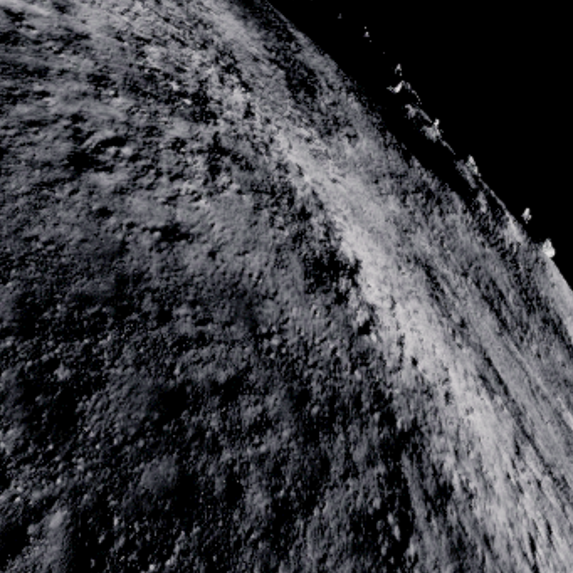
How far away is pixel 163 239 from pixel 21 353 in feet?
19.3

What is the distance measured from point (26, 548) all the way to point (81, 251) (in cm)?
625

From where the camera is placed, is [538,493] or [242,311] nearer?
[242,311]

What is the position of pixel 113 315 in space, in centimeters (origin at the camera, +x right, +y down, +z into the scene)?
(-361, 57, 1105)

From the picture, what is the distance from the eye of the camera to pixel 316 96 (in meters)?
59.8

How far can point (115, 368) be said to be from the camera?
1016 cm

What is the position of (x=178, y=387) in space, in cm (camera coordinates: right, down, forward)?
(-222, 204, 1101)

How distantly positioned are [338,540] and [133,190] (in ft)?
33.0

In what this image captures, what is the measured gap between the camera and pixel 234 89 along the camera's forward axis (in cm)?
3220

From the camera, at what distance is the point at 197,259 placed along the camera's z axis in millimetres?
14713

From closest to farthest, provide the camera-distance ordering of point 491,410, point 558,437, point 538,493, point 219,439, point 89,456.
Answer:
point 89,456 → point 219,439 → point 538,493 → point 491,410 → point 558,437

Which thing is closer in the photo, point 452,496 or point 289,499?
point 289,499

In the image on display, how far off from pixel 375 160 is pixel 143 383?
2129 inches

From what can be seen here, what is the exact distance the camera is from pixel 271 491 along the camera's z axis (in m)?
10.9

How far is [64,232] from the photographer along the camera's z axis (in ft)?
38.1

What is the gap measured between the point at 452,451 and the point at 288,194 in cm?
1304

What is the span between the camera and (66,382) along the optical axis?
9.23 meters

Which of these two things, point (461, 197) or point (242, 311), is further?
point (461, 197)

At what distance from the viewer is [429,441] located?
1789 cm

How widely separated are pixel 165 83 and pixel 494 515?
20113 mm

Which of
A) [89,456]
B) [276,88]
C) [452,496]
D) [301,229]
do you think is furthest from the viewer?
[276,88]

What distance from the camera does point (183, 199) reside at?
1641cm

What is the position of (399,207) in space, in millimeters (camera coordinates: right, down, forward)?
(11287, -8114, 54716)
